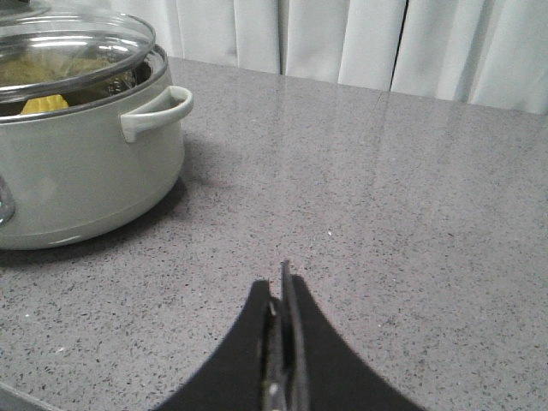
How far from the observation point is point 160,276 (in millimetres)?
362

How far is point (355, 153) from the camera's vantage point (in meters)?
0.548

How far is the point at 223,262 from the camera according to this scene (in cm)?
37.7

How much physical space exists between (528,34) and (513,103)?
0.106 m

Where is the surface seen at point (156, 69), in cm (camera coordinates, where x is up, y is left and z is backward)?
(11.2, 10.3, -37.9)

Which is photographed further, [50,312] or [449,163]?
[449,163]

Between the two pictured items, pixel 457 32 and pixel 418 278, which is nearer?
pixel 418 278

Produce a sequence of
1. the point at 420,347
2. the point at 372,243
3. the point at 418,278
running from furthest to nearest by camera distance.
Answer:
the point at 372,243, the point at 418,278, the point at 420,347

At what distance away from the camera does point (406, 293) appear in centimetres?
35.5

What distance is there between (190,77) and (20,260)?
0.473 metres

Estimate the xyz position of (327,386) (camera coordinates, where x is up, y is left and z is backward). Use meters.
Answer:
(-0.030, -0.009, -0.067)

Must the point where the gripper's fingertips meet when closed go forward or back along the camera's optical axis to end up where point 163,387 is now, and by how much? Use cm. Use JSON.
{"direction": "forward", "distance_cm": 16.5}

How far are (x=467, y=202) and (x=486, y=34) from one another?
0.324m

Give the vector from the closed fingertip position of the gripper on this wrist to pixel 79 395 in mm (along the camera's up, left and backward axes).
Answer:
(-97, 128, -159)

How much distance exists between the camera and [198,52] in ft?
2.710

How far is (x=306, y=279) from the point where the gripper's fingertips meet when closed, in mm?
252

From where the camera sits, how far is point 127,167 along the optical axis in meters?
0.361

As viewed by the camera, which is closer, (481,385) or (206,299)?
(481,385)

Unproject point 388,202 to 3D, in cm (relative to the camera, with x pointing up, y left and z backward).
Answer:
(-0.7, -12.7, -46.0)

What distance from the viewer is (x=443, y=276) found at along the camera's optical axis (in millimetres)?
372

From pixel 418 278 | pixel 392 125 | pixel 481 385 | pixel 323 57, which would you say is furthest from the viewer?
pixel 323 57

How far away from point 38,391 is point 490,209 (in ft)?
1.449

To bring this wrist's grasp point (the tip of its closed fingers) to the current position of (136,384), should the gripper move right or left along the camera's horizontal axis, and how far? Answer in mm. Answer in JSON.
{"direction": "left", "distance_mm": 93}

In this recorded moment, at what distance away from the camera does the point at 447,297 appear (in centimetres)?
35.2

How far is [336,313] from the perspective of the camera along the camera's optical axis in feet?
1.099

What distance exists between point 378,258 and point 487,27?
45.6 centimetres
